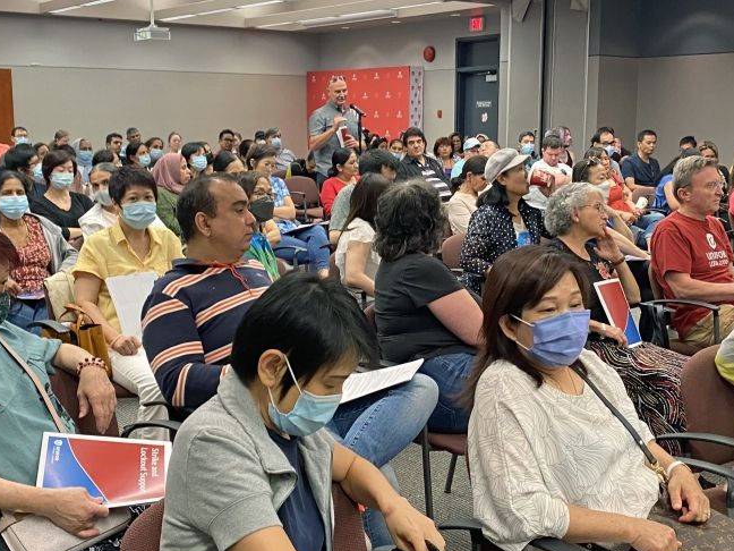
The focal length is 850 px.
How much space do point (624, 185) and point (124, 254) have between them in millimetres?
6108

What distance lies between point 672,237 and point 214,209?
2.27m

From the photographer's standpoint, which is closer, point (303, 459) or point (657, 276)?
point (303, 459)

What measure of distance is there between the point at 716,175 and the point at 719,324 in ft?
2.30

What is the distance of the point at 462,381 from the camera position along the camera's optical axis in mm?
2795

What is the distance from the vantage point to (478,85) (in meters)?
15.9

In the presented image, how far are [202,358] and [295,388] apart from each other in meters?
1.03

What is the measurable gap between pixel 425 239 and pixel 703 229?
1658 mm

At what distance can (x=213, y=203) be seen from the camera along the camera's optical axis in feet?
8.48

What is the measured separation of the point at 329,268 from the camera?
5670 mm

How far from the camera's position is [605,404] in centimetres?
204

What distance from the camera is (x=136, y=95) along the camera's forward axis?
1713 cm

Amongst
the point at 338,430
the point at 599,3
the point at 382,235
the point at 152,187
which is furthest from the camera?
the point at 599,3

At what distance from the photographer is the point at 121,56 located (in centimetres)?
1682

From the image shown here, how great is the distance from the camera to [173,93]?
57.7ft

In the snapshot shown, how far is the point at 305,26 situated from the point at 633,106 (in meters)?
7.65

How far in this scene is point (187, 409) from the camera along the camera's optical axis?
7.79 ft

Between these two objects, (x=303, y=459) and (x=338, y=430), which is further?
(x=338, y=430)

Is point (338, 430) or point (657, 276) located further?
point (657, 276)

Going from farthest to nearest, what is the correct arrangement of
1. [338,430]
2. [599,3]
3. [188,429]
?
1. [599,3]
2. [338,430]
3. [188,429]

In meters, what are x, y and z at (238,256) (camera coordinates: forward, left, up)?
(2.61, 0.39, 0.06)

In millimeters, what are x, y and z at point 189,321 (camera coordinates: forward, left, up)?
(2382, 495, -128)

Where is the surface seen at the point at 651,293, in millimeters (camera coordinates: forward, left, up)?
(4563, -1540, -95)
